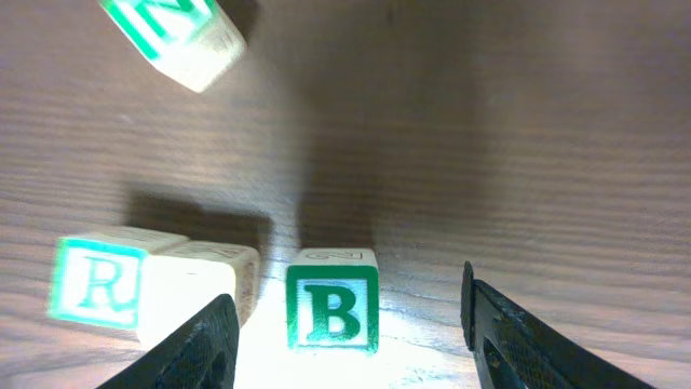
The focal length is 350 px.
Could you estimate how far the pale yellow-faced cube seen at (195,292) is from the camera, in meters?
0.114
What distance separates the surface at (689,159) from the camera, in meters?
0.135
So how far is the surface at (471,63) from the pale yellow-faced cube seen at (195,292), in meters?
0.132
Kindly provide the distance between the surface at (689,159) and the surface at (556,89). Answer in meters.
0.058
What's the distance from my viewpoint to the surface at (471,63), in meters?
0.138
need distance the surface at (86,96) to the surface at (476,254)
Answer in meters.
0.173
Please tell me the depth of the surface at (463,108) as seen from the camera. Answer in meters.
0.139
